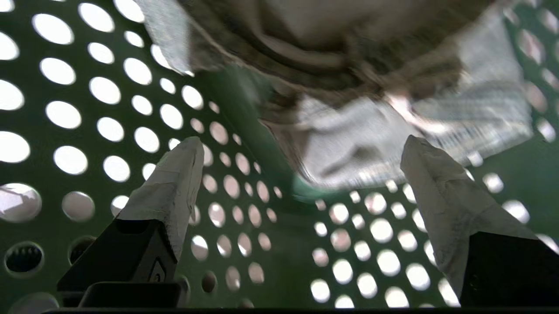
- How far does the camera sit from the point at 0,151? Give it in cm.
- approximately 14 cm
